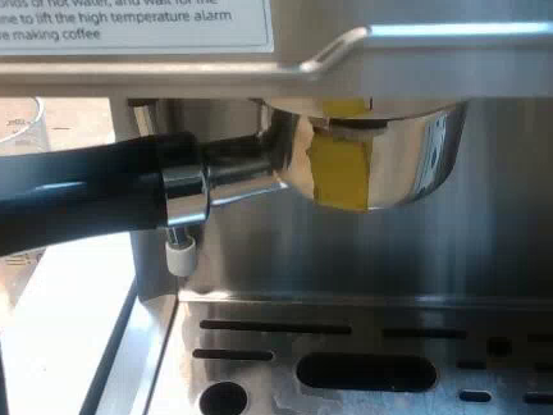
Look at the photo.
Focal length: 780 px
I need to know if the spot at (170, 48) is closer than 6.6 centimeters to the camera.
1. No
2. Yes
1. No
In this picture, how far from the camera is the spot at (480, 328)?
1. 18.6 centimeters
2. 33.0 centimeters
2. 33.0 centimeters
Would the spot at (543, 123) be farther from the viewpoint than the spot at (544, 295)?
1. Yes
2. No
2. No
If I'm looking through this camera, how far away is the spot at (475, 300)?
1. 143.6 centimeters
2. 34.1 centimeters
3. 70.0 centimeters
2. 34.1 centimeters
